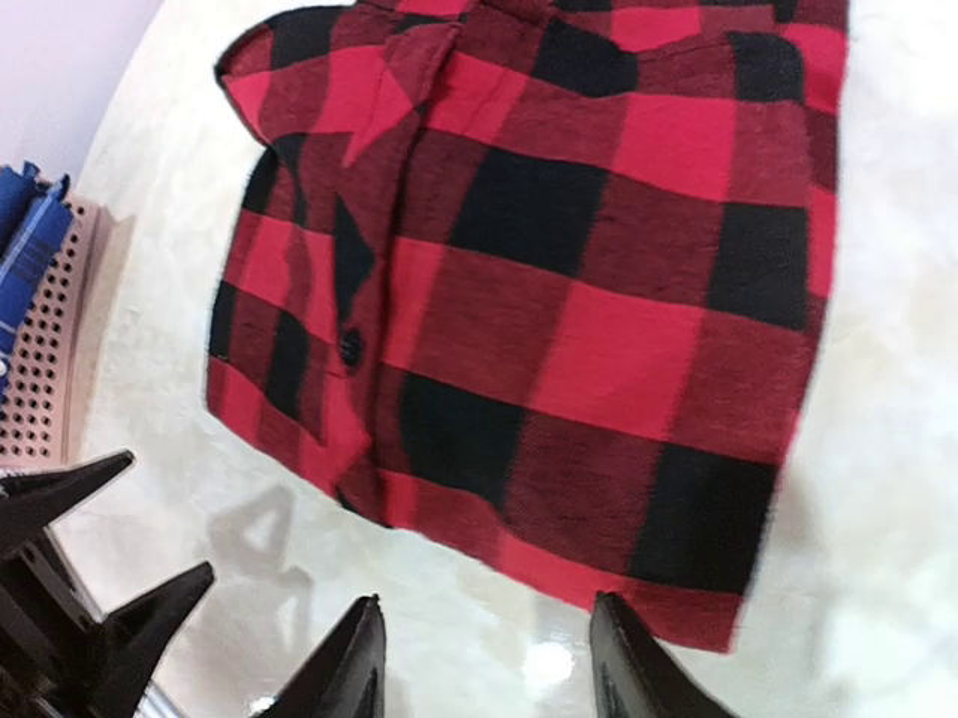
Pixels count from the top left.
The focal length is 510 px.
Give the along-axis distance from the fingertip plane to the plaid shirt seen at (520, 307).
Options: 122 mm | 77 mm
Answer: 77 mm
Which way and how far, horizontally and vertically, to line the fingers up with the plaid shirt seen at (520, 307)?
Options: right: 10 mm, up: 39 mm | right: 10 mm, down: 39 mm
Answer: right: 10 mm, up: 39 mm
